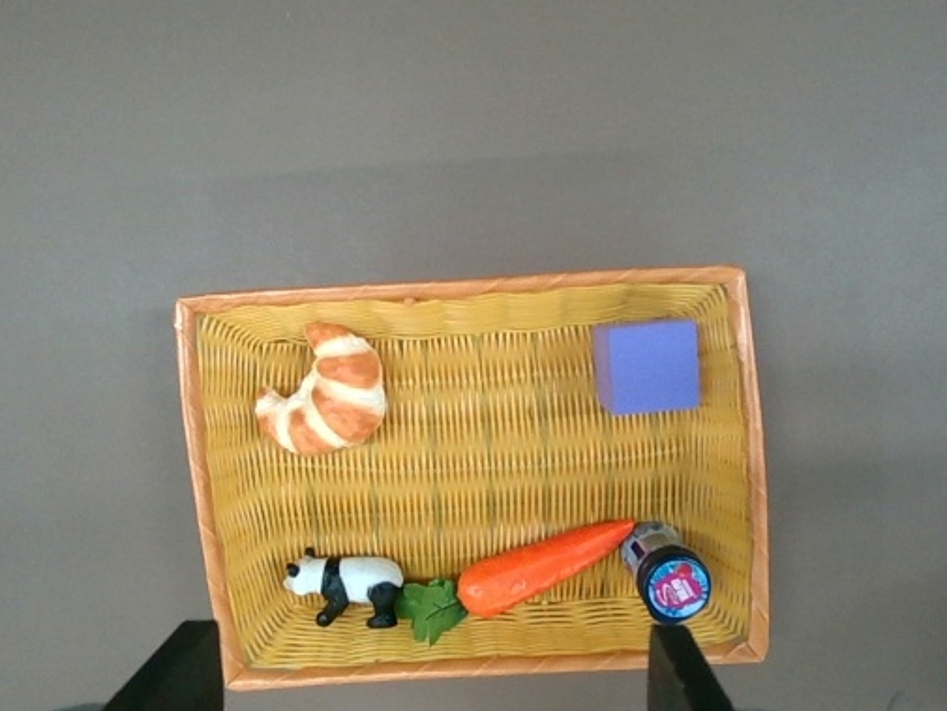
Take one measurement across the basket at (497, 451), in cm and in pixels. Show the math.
Actual size ≈ 39.4 cm
Edge pixels: (196, 494), (761, 461)
Size in pixels = sqrt((761 - 196)^2 + (494 - 461)^2) = 566 px
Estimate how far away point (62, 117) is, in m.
0.548
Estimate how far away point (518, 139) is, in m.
0.550
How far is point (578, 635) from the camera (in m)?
0.543
